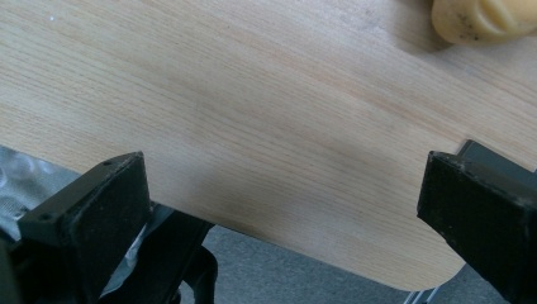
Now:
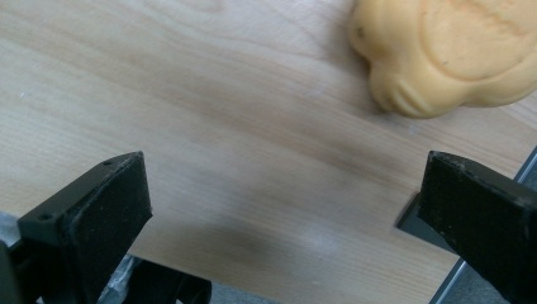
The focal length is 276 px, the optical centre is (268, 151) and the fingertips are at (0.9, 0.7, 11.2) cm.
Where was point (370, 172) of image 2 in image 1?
[420, 118]
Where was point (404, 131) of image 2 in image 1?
[459, 72]
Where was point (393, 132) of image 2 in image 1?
[447, 73]
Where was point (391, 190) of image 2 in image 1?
[440, 137]
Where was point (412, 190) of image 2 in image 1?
[461, 138]
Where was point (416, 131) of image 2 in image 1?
[471, 72]
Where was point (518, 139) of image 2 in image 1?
out of view
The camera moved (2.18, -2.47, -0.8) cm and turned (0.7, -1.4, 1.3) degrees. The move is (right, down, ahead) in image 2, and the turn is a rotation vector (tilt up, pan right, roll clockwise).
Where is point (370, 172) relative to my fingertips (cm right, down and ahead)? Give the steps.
Match in image 1: (420, 118)
Lens distortion: small
With the camera's turn undone = (420, 118) rotated by (-0.7, 1.4, -1.3) degrees = (428, 117)
Disparity in x = 428 - 370 = 58 px
Pixels from centre = 428 - 268 = 160 px
Depth = (focal length * move right - pixels from centre * move ahead) / disparity = (276 * 2.18 - 160 * (-0.8)) / 58 = (601.68 - (-128)) / 58 = 729.68 / 58 = 12.6 cm
Right of the camera = (x - centre x) * depth / focal length = (370 - 268) * 12.6 / 276 = 4.7 cm
Down from the camera = (y - centre y) * depth / focal length = (172 - 151) * 12.6 / 276 = 1.0 cm
From the fingertips = (right, down, depth) - fingertips = (4.7, 1.0, 12.6) - (0.9, 0.7, 11.2) = (3.8, 0.3, 1.4) cm
Between the fingers? maybe
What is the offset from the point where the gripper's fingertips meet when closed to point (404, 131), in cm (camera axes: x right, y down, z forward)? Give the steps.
Match in image 1: (459, 72)
Lens distortion: small
With the camera's turn undone = (459, 72) rotated by (-0.7, 1.4, -1.3) degrees = (467, 70)
Disparity in x = 467 - 404 = 63 px
Pixels from centre = 467 - 268 = 199 px
Depth = (focal length * move right - pixels from centre * move ahead) / disparity = (276 * 2.18 - 199 * (-0.8)) / 63 = (601.68 - (-159.2)) / 63 = 760.88 / 63 = 12.1 cm
Right of the camera = (x - centre x) * depth / focal length = (404 - 268) * 12.1 / 276 = 6.0 cm
Down from the camera = (y - centre y) * depth / focal length = (131 - 151) * 12.1 / 276 = -0.9 cm
From the fingertips = (right, down, depth) - fingertips = (6.0, -0.9, 12.1) - (0.9, 0.7, 11.2) = (5.1, -1.6, 0.9) cm
Between the fingers? no
